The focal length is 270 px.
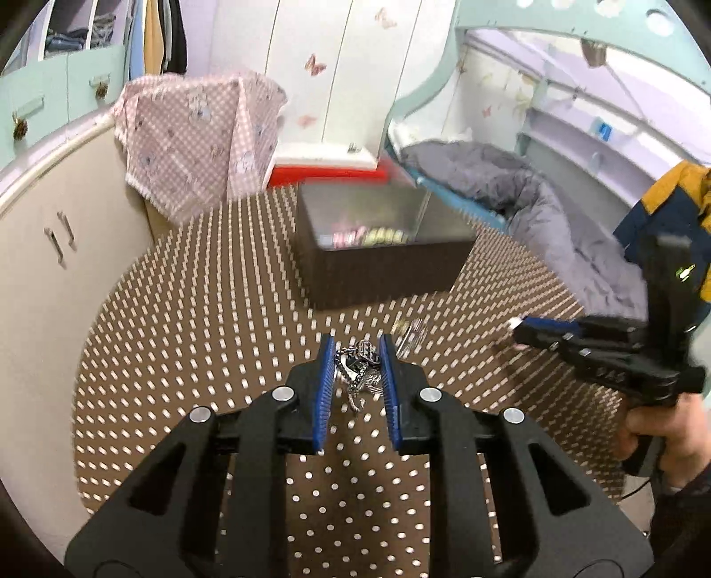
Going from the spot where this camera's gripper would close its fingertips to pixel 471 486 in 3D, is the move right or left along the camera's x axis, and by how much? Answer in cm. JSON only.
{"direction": "right", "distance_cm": 2.5}

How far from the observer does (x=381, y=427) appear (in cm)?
15.6

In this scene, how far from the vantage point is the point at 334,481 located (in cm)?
12.6

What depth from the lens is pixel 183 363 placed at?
158mm

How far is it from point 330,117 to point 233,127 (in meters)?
0.88

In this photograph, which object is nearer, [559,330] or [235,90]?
[559,330]

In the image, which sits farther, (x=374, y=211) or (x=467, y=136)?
(x=467, y=136)

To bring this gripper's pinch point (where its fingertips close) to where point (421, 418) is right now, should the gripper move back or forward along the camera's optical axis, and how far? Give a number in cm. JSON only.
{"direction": "back", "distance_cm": 5.9}

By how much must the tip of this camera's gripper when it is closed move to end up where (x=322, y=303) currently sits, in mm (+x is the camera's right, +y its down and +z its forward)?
(-26, -14, 81)

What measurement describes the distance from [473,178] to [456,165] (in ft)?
0.50

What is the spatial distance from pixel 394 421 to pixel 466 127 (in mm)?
2027

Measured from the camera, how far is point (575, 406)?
17.6cm

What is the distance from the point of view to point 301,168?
1293 millimetres

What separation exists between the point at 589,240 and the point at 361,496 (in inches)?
51.96

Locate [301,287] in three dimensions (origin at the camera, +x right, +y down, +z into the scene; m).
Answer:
(-0.047, 0.010, 0.235)

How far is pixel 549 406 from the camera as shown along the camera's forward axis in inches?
6.93

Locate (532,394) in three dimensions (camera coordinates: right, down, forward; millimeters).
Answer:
(151, 102, 185)

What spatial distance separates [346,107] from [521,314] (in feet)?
5.15

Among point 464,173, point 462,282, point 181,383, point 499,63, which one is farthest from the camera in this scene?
point 499,63

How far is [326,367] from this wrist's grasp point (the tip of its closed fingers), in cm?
3.8

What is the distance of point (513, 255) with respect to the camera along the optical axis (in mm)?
346

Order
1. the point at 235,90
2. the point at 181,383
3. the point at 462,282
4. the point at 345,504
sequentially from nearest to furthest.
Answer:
the point at 345,504 → the point at 181,383 → the point at 462,282 → the point at 235,90

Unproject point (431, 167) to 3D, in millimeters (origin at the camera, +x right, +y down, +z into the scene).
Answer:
(370, -538, 1263)

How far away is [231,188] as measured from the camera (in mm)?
810

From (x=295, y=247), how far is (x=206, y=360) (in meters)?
0.14

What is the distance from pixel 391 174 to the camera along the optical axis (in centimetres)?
151.4
